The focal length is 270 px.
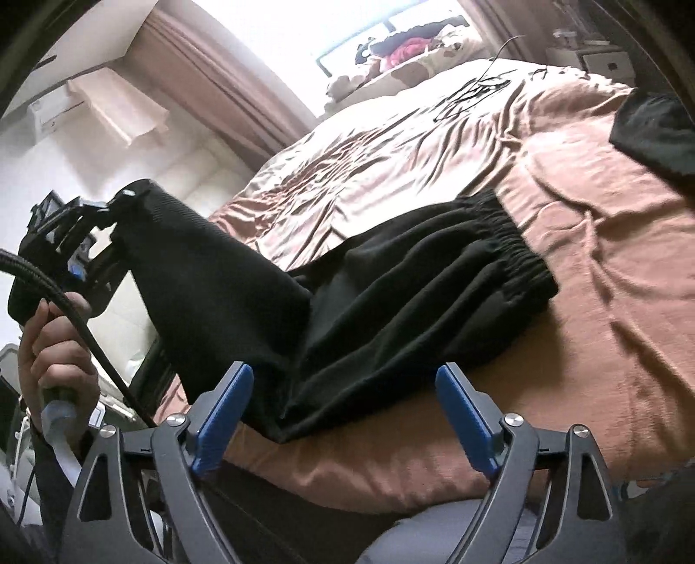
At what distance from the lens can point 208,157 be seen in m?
1.366

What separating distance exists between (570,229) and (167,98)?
1.972 metres

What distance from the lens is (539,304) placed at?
0.146 metres

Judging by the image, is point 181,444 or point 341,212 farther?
point 341,212

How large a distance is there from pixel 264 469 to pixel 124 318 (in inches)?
38.87

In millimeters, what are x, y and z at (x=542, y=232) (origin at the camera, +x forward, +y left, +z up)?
(198, -180, 59)

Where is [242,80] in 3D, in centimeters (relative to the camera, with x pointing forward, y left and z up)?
(116.1, 60.7, 128.0)

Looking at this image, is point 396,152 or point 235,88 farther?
point 235,88

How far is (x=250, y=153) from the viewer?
155.5 cm

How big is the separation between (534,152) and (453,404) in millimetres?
354

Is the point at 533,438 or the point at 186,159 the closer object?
the point at 533,438

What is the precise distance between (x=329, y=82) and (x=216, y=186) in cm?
91.1

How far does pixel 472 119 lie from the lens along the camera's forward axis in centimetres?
38.4

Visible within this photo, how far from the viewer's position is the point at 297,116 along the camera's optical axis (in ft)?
4.766

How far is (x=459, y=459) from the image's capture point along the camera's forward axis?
0.144 metres

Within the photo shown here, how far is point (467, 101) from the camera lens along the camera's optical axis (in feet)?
1.522

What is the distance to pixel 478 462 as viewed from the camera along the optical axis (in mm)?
67
